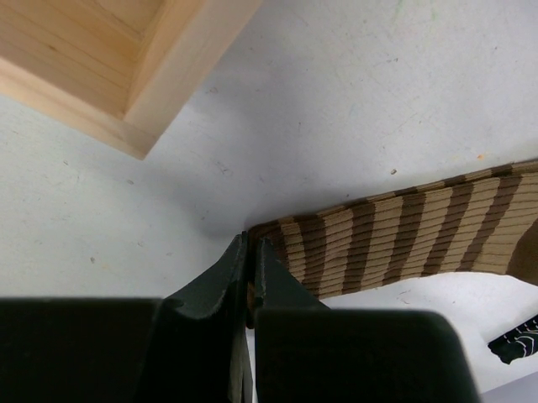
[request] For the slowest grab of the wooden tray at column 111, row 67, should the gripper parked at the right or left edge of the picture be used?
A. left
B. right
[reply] B
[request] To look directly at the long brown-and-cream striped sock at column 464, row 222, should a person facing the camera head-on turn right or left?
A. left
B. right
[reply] A
